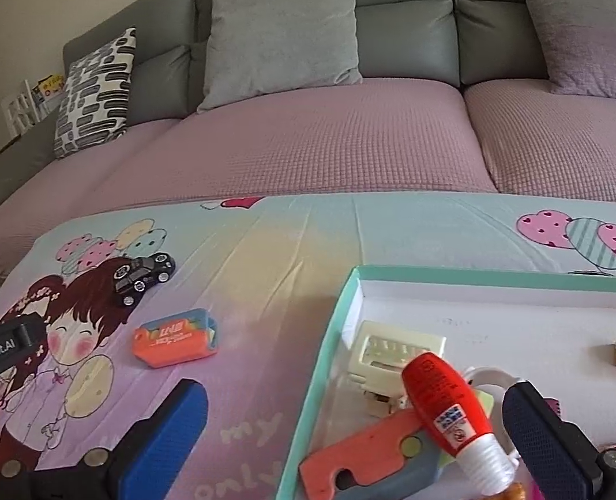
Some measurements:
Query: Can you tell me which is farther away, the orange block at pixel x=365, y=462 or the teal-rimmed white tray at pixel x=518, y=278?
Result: the teal-rimmed white tray
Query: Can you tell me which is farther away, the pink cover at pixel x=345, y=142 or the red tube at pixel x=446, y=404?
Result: the pink cover
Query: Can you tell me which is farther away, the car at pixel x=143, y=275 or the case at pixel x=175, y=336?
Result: the car
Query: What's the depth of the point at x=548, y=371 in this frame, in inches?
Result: 6.8 in
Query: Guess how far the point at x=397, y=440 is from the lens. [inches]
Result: 5.9 in
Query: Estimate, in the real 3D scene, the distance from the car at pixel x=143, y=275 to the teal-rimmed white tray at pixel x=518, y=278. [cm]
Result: 32.1 cm
